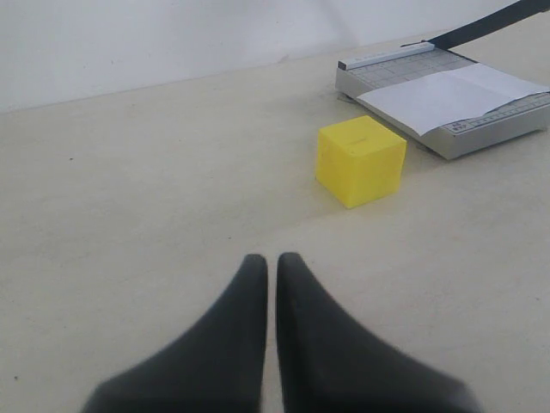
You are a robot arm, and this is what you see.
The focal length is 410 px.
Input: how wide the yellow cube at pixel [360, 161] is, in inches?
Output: It measures about 3.7 in.
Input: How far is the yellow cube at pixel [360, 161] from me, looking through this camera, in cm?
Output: The camera is 37.1 cm from the yellow cube at pixel [360, 161].
